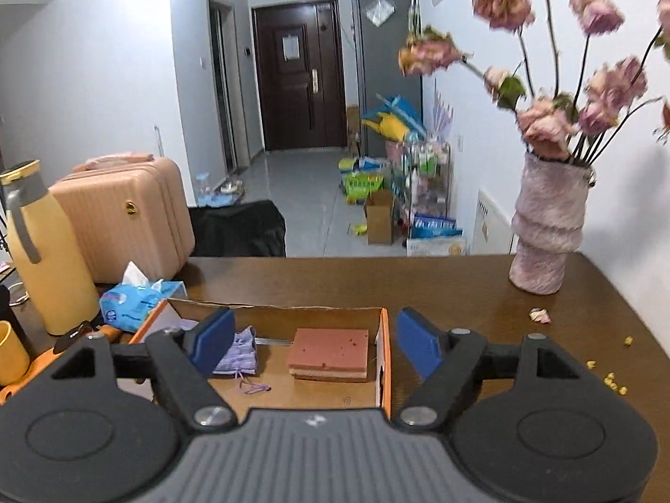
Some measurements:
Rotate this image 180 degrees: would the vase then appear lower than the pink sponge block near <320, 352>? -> Yes.
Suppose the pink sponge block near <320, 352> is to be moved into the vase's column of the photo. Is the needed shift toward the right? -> Yes.
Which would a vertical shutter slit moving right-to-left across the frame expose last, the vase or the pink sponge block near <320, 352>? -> The pink sponge block.
